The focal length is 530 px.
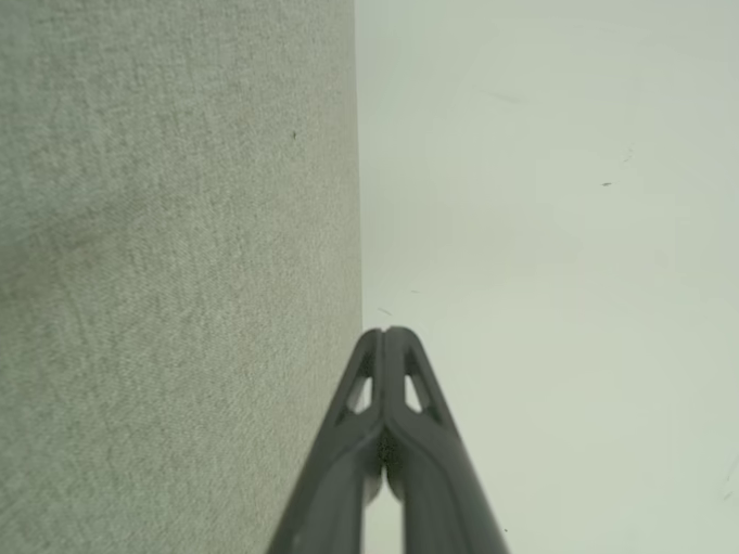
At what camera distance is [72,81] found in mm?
114

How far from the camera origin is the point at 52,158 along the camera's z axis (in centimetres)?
11.0

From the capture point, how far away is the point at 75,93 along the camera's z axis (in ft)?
0.376

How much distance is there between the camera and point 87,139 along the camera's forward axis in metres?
0.118

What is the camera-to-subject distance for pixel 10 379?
0.103 m

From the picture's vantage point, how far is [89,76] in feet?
0.387

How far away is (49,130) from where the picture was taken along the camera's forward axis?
10.9 cm

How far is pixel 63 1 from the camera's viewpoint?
0.113 meters
